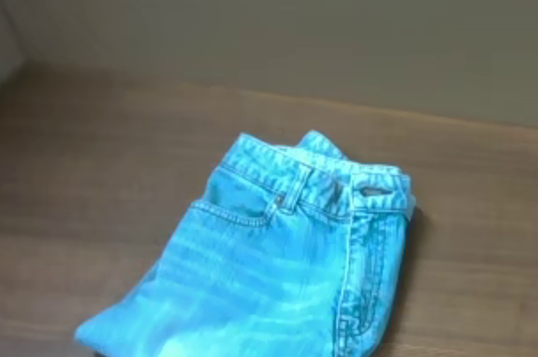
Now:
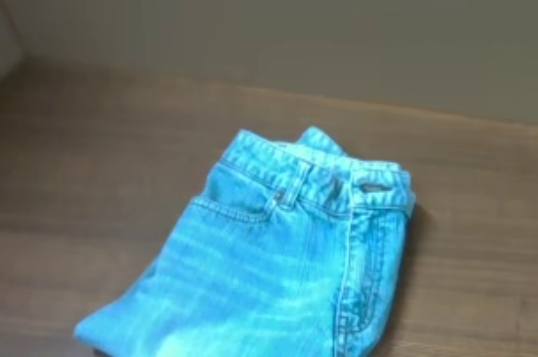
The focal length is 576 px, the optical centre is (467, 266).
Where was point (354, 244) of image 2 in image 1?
[355, 248]
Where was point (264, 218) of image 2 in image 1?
[264, 221]
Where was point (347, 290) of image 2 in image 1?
[348, 294]
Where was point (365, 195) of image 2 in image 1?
[365, 198]
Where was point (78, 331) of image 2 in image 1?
[79, 334]
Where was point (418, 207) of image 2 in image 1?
[418, 211]
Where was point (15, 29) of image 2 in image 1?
[16, 33]
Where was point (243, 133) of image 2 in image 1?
[243, 137]
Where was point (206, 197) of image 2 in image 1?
[206, 200]
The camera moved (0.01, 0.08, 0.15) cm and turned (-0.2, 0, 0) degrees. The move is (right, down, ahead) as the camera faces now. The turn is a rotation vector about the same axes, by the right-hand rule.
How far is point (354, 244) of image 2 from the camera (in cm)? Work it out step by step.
In image 1: (355, 248)
Lens distortion: small
Corrected for the turn = (355, 248) rotated by (0.2, 0, 0) degrees = (355, 246)
Parallax in y = 246 − 244 = 2 px, too small to triangulate
Depth by eye ≈ 53.3 cm
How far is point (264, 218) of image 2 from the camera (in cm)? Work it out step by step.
In image 1: (264, 221)
Lens distortion: small
Corrected for the turn = (264, 221) rotated by (0.2, 0, 0) degrees = (264, 219)
Parallax in y = 219 − 218 = 1 px, too small to triangulate
Depth by eye ≈ 54.3 cm
